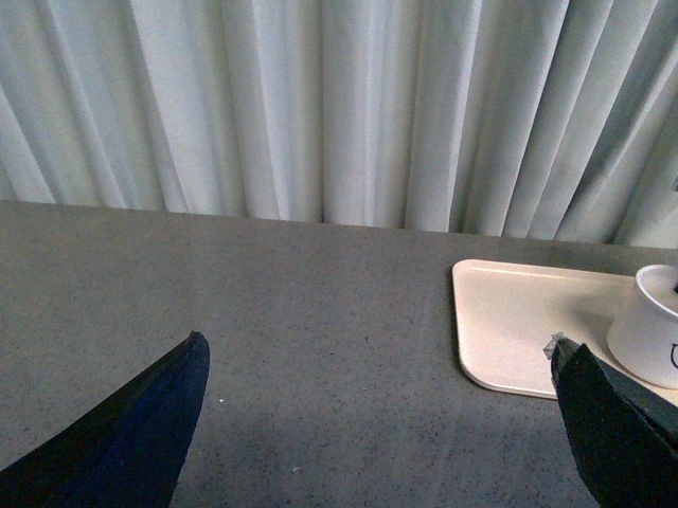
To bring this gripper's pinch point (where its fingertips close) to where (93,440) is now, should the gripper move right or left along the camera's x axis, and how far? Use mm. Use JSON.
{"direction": "left", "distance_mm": 47}

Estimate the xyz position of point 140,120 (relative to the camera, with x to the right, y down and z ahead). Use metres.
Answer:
(-0.299, -0.212, 0.634)

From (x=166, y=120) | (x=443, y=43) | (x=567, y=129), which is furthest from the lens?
(x=166, y=120)

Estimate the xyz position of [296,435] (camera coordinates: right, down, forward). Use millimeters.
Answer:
(-35, 145, 349)

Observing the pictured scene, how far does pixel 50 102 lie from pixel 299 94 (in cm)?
38.2

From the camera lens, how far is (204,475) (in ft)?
1.04

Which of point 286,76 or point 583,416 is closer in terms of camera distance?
point 583,416

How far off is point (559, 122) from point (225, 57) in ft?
1.49

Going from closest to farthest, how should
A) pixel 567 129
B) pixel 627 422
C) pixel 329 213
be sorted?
pixel 627 422, pixel 567 129, pixel 329 213

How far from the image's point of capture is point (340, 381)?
0.40m

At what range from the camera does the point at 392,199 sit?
68.0 centimetres

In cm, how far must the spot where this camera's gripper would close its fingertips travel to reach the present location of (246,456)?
27.8

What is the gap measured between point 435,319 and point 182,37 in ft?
1.62

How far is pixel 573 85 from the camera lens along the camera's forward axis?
1.685 ft

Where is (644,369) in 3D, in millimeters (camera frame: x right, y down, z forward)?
(289, 104, 396)

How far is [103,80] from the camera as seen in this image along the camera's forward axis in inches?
23.97

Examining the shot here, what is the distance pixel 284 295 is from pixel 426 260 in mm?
213

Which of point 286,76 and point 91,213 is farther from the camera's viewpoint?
point 91,213

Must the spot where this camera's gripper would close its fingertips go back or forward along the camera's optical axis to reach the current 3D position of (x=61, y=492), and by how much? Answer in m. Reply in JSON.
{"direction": "back", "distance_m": 0.045}

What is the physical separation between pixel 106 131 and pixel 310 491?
598mm

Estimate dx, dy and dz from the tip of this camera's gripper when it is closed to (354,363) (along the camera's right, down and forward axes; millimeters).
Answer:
(7, 82, 320)

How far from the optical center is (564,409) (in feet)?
0.31

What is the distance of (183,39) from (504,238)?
0.55 meters

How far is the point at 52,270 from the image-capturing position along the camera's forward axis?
561 millimetres

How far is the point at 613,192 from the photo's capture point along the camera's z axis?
624 millimetres

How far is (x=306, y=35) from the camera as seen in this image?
558 mm

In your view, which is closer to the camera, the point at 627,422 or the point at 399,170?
the point at 627,422
